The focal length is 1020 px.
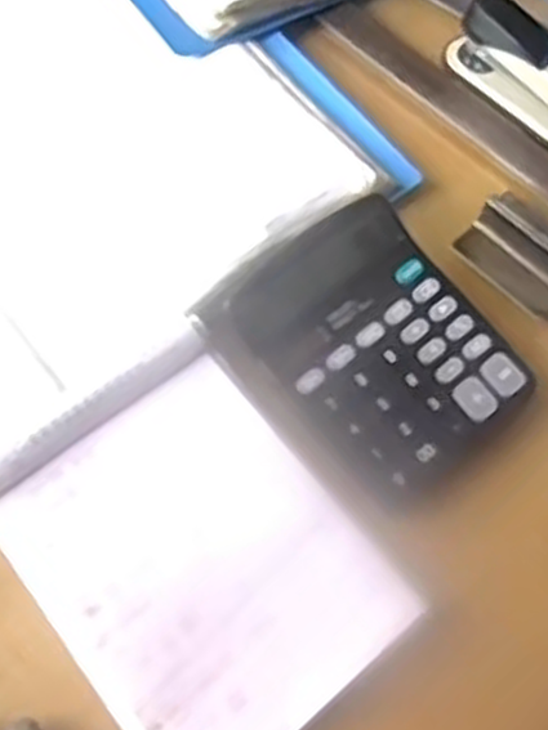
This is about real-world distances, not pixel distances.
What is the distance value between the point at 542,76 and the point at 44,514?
385mm

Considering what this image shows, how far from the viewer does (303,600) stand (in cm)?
50.4

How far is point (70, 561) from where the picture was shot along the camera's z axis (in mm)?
512

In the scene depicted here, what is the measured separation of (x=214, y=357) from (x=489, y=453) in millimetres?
155

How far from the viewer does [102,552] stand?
1.690 ft

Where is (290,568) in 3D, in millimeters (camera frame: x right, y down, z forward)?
(9, 99, 506)

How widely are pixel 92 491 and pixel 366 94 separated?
0.32 meters

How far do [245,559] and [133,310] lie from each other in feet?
0.50

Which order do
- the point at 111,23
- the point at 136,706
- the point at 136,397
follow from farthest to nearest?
the point at 111,23 → the point at 136,397 → the point at 136,706

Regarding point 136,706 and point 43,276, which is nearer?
point 136,706

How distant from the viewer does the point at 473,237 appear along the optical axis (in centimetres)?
60.7

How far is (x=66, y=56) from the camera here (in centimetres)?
65.1

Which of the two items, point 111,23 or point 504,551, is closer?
point 504,551

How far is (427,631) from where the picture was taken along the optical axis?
1.668ft

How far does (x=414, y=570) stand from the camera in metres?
0.51

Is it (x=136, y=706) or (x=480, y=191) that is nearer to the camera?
(x=136, y=706)

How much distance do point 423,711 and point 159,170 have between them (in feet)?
1.10

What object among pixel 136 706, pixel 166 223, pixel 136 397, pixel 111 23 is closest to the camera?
pixel 136 706

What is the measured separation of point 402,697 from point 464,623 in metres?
0.05

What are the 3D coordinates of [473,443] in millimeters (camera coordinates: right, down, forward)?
(106, 41, 540)

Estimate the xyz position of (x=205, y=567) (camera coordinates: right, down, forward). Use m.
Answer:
(-0.032, 0.097, 0.502)

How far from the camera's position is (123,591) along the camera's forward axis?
1.661ft

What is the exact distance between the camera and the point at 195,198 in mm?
601
